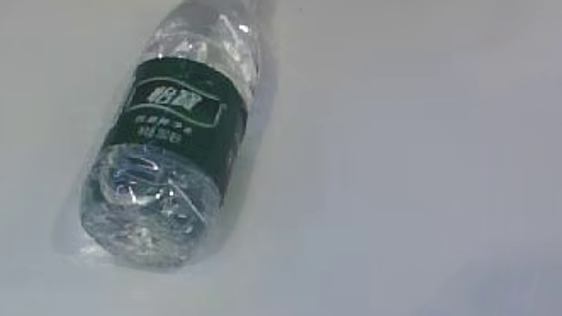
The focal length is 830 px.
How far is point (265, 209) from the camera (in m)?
0.41
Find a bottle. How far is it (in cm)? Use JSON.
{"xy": [153, 191], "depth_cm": 36.1}
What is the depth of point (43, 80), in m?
0.47
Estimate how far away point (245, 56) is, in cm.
42.7
